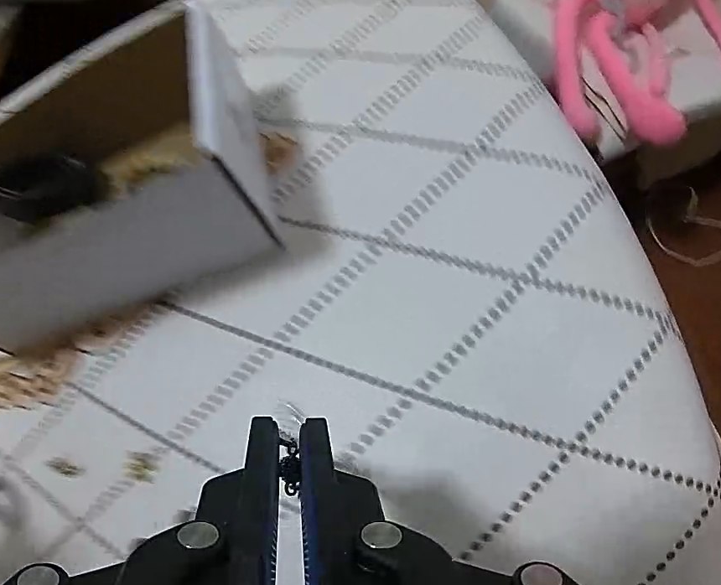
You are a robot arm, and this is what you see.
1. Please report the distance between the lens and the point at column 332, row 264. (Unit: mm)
~225 millimetres.
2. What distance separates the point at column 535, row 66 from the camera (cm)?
~59.3 centimetres.
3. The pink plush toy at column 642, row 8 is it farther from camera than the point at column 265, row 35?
Yes.
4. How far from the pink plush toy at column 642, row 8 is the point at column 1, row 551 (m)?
~0.841 metres.
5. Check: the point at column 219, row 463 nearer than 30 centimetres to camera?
Yes.
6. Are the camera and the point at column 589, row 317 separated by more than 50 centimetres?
No.
